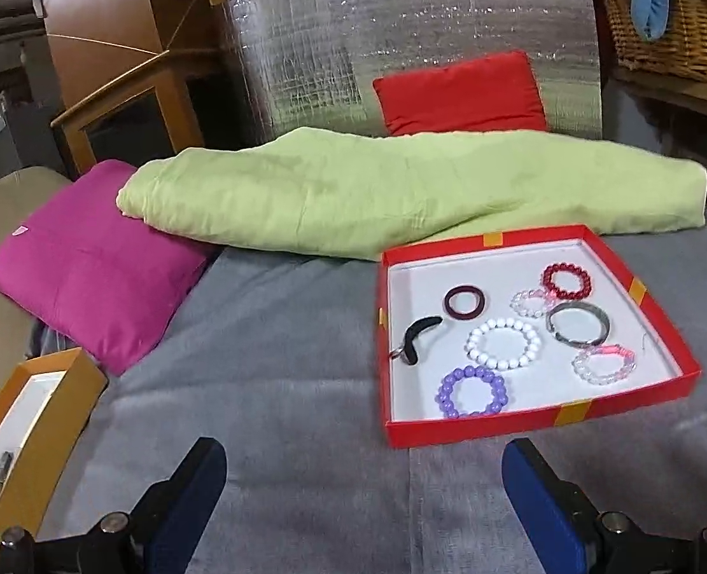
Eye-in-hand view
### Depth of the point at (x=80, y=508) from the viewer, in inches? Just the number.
10.6

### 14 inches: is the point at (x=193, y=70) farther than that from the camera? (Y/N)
Y

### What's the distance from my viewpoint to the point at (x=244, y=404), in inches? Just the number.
13.5

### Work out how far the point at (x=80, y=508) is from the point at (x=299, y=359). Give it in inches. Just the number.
11.2

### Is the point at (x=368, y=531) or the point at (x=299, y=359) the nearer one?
point at (x=368, y=531)

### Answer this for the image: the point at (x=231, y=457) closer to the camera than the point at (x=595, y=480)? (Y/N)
N

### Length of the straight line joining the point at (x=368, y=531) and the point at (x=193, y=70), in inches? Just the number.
41.9

